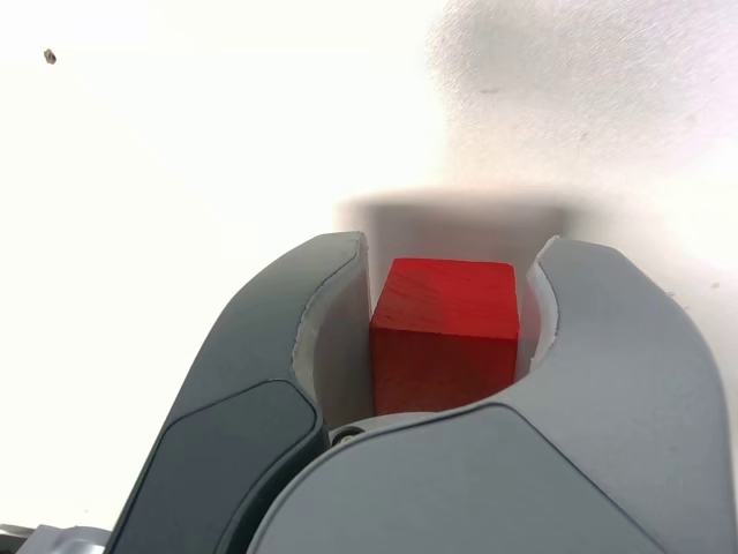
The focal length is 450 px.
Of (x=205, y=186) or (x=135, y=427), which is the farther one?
(x=135, y=427)

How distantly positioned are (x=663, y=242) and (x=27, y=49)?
0.773ft

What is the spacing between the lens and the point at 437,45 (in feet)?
0.448

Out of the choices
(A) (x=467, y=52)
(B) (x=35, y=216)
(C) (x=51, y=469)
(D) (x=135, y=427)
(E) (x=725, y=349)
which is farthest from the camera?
(C) (x=51, y=469)

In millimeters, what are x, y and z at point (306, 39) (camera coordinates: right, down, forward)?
(-19, -76, 142)

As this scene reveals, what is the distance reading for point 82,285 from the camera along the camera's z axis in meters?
0.214

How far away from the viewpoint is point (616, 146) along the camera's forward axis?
0.463ft

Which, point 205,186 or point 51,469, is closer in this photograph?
point 205,186

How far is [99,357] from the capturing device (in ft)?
0.780

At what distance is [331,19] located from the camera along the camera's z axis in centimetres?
13.8

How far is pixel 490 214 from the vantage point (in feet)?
0.523

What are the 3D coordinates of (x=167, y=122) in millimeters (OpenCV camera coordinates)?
(-73, -57, 165)

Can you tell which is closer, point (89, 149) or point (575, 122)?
point (575, 122)

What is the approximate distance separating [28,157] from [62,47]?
5.2cm

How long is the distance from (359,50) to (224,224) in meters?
0.085

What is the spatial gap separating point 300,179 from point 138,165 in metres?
0.066

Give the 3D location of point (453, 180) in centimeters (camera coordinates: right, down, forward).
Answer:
(3.1, -3.4, 15.6)

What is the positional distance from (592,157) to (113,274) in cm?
20.3

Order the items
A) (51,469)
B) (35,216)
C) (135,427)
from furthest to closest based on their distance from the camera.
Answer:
(51,469), (135,427), (35,216)

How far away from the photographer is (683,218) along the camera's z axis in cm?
14.8

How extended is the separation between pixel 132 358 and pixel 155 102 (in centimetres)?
13.5

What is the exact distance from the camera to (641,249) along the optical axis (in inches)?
6.12

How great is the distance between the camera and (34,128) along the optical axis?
0.580 feet
